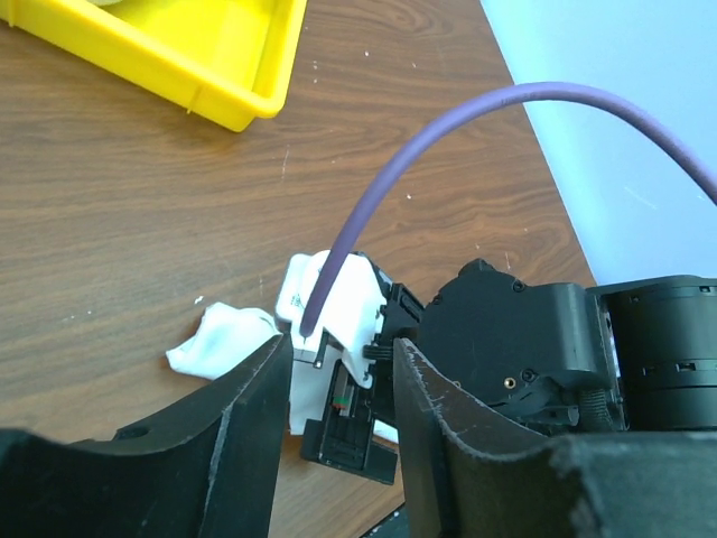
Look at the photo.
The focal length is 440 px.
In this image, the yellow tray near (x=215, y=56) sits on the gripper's left.
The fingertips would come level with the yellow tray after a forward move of 34.6 cm.
